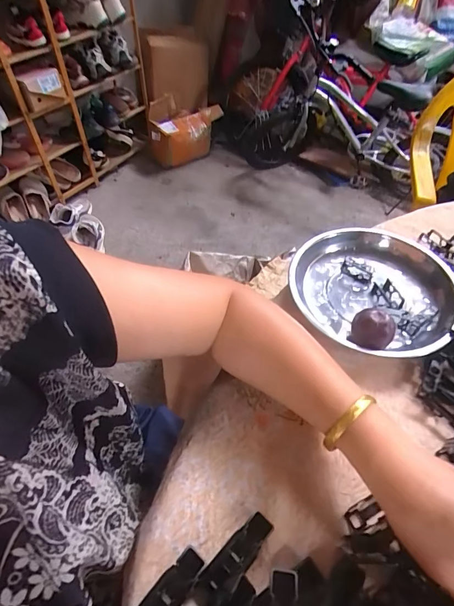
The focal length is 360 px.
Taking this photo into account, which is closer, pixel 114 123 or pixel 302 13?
pixel 302 13

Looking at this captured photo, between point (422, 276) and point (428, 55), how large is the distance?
7.115 feet

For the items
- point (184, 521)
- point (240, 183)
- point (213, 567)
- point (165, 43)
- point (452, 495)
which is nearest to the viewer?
point (452, 495)

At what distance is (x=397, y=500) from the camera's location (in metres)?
0.232

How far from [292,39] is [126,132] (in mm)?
834

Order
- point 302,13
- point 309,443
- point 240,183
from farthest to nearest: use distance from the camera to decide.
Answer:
point 240,183 → point 302,13 → point 309,443

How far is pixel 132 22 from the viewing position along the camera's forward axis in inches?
48.75

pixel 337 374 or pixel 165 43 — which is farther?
pixel 165 43

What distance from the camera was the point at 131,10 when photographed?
3.923 feet

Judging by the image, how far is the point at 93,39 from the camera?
4.272 ft

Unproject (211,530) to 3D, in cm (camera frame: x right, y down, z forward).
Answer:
(-1.3, 18.3, 28.5)

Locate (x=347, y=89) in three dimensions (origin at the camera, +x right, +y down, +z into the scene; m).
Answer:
(0.520, -0.923, 1.543)

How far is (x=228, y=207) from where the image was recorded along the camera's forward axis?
168.2 cm

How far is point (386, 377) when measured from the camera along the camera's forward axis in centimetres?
36.5

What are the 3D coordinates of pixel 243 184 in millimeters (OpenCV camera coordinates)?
(86, -632, 1899)

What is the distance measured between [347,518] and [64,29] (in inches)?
56.98

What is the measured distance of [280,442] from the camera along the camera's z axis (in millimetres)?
323

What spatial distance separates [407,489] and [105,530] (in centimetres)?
21.9

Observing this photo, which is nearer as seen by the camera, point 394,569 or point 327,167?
point 394,569

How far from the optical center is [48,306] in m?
0.197

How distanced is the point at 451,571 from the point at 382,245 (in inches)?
13.39

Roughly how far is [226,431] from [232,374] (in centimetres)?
5.4

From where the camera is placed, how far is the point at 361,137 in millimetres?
1788
